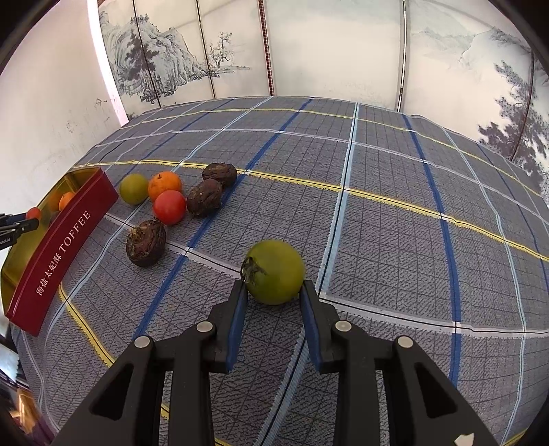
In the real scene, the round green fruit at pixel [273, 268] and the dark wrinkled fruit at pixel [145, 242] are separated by 10.4 cm, point to point.
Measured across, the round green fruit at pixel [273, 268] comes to 3.4 cm.
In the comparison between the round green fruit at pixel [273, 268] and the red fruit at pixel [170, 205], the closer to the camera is the round green fruit.
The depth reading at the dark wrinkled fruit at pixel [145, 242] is 14.1 cm.
